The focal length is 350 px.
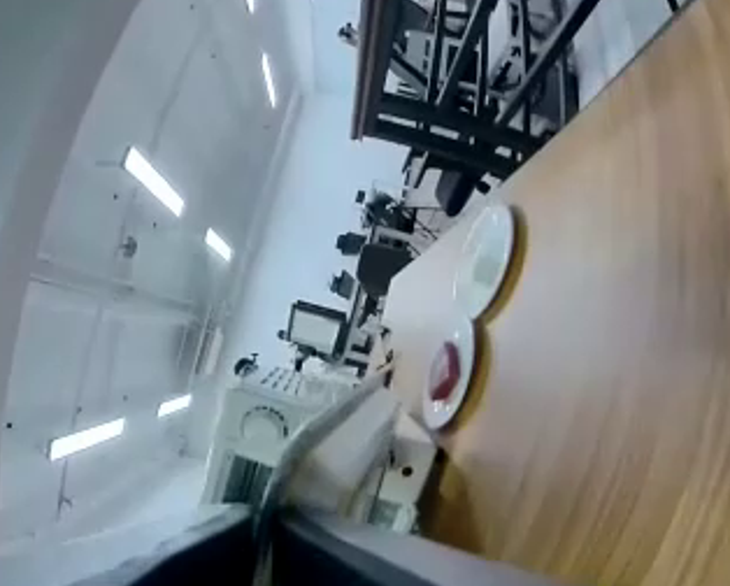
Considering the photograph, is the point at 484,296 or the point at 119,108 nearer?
the point at 484,296

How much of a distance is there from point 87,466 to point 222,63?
5473 mm

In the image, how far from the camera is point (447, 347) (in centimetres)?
48.3

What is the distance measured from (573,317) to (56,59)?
1.821 metres

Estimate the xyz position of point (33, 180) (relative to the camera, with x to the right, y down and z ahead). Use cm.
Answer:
(-127.5, -51.4, 99.1)

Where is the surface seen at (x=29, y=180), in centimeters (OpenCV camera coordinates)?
(-127.4, -50.8, 96.6)

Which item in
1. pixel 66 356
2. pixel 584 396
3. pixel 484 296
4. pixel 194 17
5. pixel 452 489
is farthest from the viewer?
pixel 194 17

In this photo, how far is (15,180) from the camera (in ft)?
2.944

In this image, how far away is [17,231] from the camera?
0.953 m

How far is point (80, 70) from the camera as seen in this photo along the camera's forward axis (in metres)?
1.091

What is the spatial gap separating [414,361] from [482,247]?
0.282 metres

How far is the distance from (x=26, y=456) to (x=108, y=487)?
161.5 cm

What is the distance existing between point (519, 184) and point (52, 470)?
4287 millimetres

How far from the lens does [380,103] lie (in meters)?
1.026

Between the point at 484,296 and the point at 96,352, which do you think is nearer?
the point at 484,296

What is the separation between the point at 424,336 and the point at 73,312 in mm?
3593

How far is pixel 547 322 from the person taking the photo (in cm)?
31.6

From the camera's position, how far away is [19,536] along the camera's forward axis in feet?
5.942

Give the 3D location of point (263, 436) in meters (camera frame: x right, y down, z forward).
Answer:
(-0.110, 0.163, 0.366)

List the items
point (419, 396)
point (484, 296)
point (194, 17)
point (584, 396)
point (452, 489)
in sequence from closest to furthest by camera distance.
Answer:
point (584, 396), point (452, 489), point (484, 296), point (419, 396), point (194, 17)

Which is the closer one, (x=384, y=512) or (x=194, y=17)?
(x=384, y=512)

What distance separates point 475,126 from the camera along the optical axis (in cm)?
103.5

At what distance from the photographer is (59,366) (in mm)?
2558
